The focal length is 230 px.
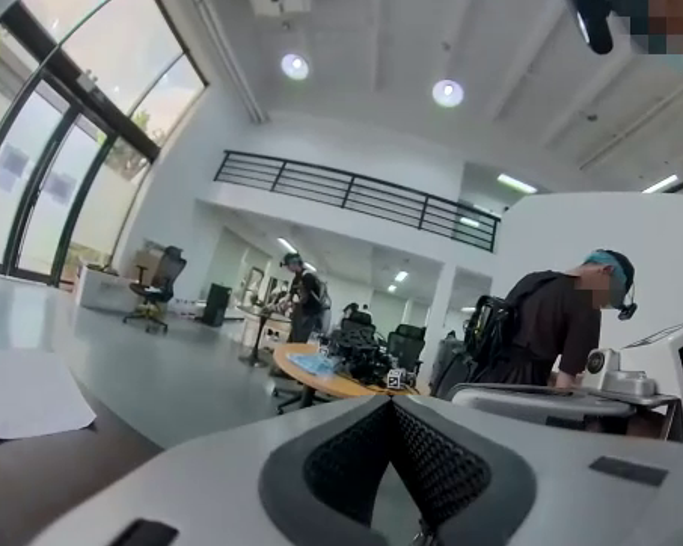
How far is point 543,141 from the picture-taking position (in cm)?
386.8

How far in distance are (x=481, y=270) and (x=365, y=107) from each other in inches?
174.30

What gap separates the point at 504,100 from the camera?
347.3 cm

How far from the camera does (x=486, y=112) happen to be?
159.11 inches

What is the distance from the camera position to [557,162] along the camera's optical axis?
12.773ft

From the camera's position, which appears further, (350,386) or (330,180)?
(330,180)

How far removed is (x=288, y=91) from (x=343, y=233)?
4131mm

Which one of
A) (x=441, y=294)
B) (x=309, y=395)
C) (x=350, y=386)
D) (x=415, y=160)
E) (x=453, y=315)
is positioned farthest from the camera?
(x=453, y=315)

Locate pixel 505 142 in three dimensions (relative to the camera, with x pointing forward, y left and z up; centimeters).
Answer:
(413.0, -375.6, 322.7)

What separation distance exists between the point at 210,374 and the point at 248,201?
3374 mm

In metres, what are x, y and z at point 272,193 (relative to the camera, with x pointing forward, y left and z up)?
(4.469, 1.407, 1.571)

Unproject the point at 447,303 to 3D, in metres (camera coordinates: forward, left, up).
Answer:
(3.672, -1.840, -0.542)

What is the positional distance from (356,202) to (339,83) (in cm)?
312.0

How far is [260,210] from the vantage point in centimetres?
443.1

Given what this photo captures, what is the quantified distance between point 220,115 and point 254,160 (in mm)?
1250

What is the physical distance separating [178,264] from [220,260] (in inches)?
114.10

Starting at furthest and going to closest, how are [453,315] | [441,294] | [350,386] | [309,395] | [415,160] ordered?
[453,315], [415,160], [441,294], [309,395], [350,386]

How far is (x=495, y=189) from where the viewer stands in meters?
5.006

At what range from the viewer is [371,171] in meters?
4.441

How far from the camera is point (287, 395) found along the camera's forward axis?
7.270 ft

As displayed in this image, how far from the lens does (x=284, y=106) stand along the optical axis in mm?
4912

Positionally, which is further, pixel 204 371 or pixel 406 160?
pixel 406 160

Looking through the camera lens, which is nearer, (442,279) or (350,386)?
(350,386)
